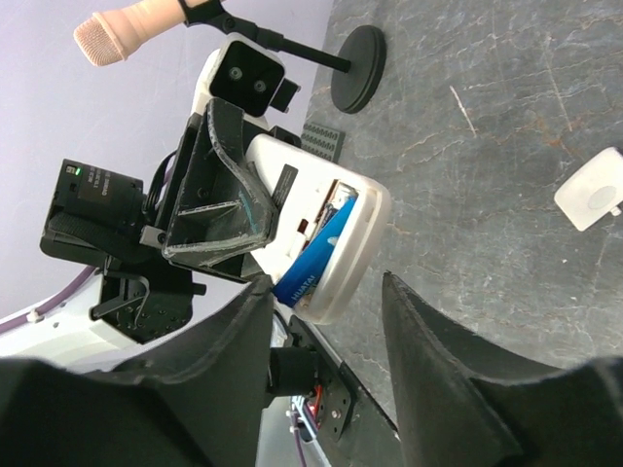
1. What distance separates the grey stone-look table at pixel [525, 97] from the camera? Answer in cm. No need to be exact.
Around 33 cm
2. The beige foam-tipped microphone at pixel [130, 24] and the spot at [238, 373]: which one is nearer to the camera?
The spot at [238, 373]
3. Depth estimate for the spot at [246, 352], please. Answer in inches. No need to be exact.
Around 4 in
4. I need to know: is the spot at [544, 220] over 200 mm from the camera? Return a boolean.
True
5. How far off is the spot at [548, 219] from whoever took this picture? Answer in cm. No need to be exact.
Around 29 cm
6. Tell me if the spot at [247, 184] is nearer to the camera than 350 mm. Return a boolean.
True
